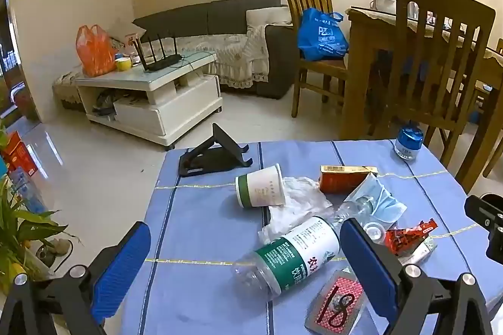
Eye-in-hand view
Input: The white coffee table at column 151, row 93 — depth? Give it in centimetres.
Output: 120.2 centimetres
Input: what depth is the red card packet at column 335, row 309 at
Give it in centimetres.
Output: 20.9 centimetres
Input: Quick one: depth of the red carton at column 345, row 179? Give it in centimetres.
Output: 34.5 centimetres
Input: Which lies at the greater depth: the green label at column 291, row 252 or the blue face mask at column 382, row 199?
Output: the blue face mask
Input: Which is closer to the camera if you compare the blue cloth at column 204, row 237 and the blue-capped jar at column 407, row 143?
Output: the blue cloth
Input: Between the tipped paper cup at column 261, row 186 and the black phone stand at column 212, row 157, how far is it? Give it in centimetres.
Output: 17.1 centimetres
